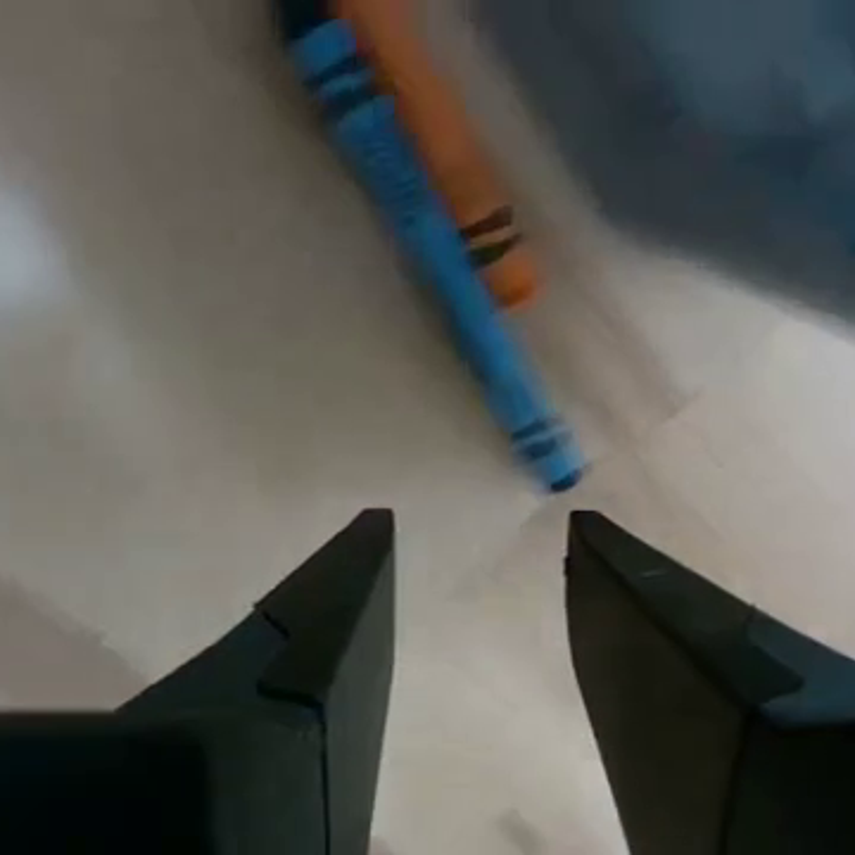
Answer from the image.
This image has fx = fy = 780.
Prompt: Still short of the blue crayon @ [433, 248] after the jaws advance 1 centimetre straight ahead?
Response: yes

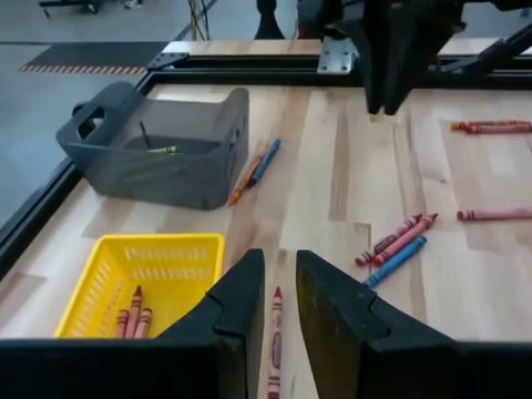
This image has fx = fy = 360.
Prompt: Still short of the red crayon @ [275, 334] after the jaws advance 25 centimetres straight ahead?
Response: no

